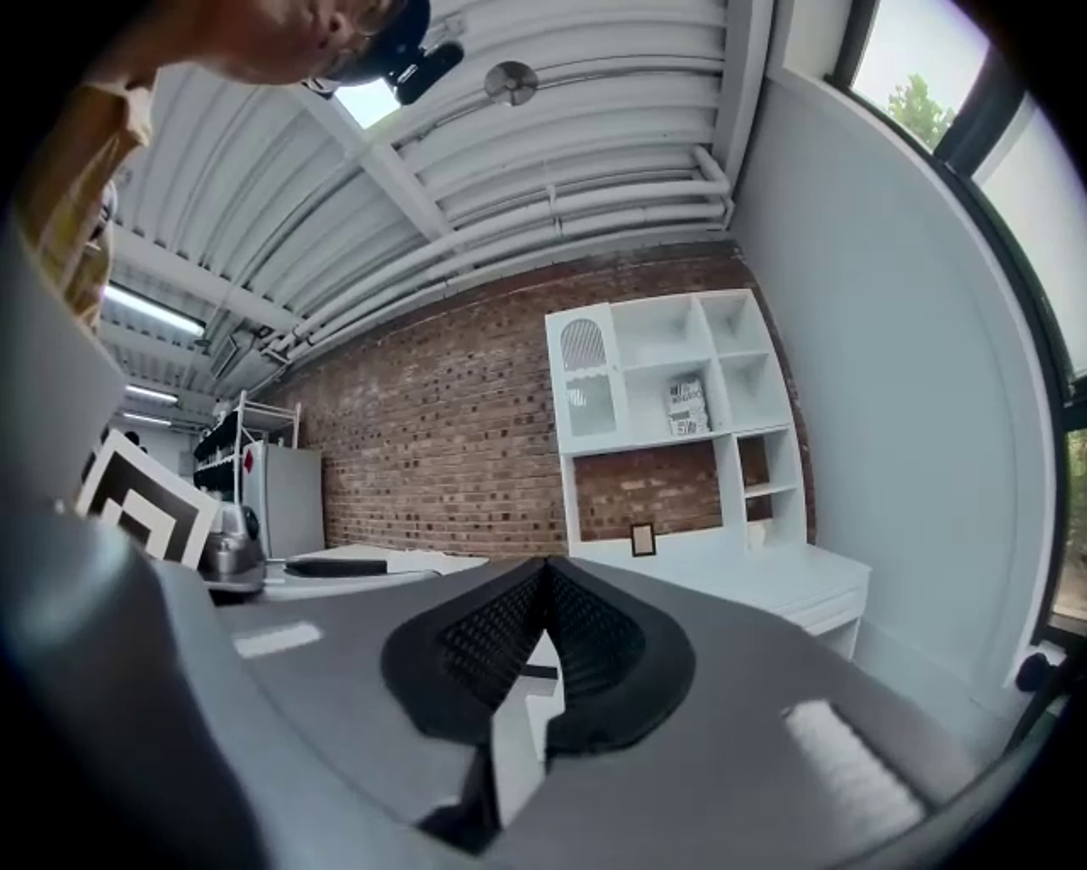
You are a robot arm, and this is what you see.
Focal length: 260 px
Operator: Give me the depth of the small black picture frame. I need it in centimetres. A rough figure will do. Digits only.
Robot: 109
